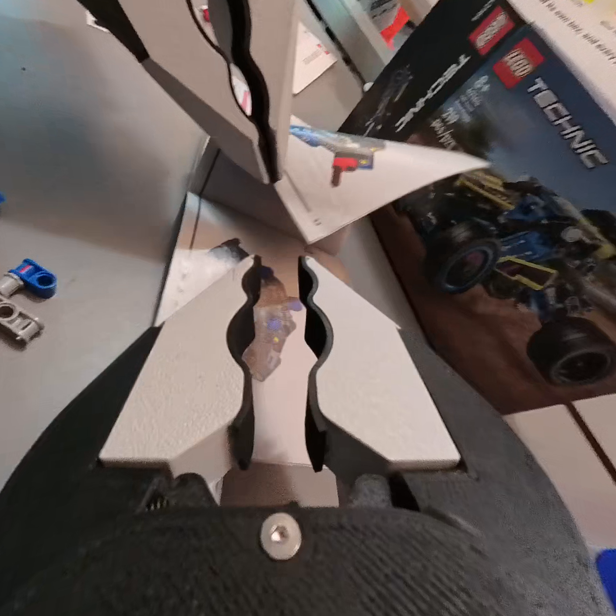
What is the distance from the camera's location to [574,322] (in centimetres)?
19.4

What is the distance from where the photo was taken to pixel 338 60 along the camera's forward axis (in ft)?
1.313

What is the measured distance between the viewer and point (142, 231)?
163 mm

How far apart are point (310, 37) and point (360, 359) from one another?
417 mm

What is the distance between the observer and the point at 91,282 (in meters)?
0.140

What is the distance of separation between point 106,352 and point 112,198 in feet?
0.254

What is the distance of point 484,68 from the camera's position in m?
0.213

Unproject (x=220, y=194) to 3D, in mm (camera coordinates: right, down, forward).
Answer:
(-50, -64, 191)

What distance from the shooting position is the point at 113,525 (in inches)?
1.98

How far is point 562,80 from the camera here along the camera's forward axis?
187 mm

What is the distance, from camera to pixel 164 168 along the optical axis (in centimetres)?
18.7

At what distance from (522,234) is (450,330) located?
7.2cm

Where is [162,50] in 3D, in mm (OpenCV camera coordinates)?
(-47, -83, 105)

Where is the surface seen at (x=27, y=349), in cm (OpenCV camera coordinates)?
(-10.0, 1.4, 11.8)

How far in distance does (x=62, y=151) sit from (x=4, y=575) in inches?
6.80

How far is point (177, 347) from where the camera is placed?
0.085 meters
